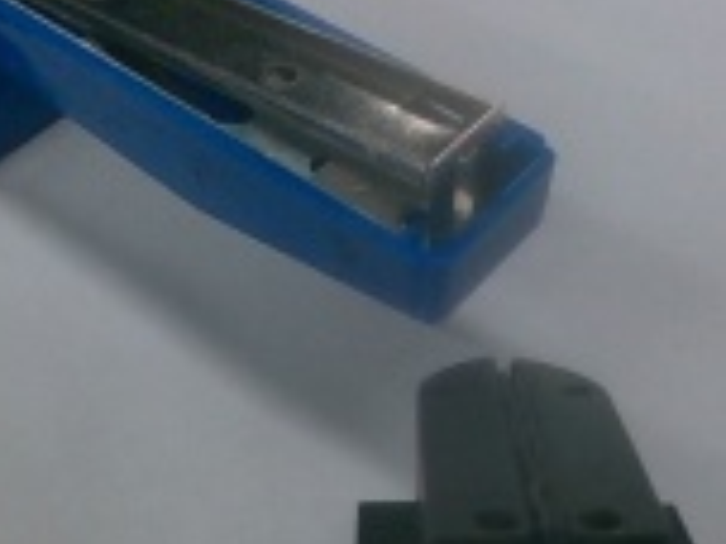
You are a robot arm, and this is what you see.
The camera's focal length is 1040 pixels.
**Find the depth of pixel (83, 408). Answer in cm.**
Close to 13.8 cm.

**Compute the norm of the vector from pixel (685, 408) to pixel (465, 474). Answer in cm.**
Estimated: 6.6 cm.

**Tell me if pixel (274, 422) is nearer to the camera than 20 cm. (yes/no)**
yes

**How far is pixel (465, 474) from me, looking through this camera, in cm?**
About 8.2 cm.

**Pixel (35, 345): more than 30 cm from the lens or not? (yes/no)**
no

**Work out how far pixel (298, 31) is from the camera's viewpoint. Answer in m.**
Depth: 0.129 m.

